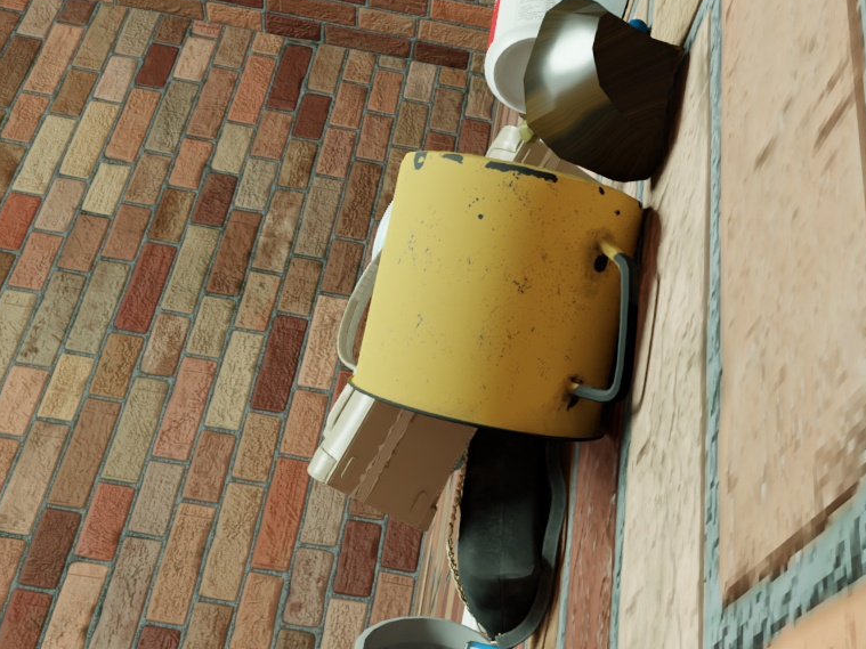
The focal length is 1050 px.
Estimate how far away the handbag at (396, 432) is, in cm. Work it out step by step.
Edge pixels: (523, 125), (347, 494)
Actual span: about 21.5 cm
Apparent span = sqrt((523 - 347)^2 + (494 - 125)^2) = 409 px
Distance from the camera = focal length * actual span / apparent span = 1050 * 21.5 / 409 = 55.2 cm
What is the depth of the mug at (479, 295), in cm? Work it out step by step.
Edge pixels: (531, 166), (475, 426)
Actual span: about 10.1 cm
Apparent span = sqrt((531 - 475)^2 + (426 - 166)^2) = 266 px
Distance from the camera = focal length * actual span / apparent span = 1050 * 10.1 / 266 = 39.9 cm
